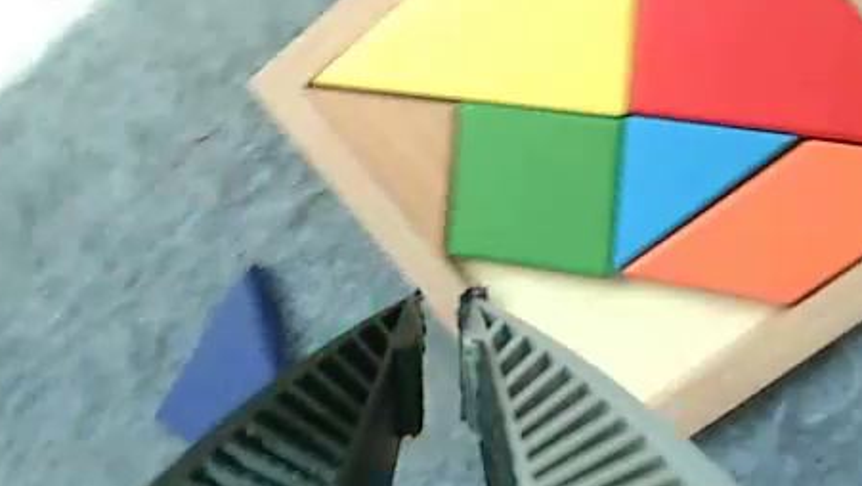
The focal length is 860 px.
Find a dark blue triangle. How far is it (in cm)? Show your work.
Position in the image: (228, 353)
Opposite edges: (165, 428), (281, 304)
Apparent span = √((281 - 165)² + (428 - 304)²) = 170 px
True span ≈ 4.0 cm
Distance = focal length × true span / apparent span = 860 × 4.0 / 170 = 20.2 cm
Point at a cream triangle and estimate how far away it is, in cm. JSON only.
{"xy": [633, 331], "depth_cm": 19.6}
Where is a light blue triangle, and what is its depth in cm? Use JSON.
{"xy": [675, 167], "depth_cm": 18.5}
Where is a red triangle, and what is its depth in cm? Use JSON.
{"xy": [748, 4], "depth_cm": 18.0}
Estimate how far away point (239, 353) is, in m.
0.204
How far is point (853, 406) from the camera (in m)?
0.191
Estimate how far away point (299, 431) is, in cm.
9.9
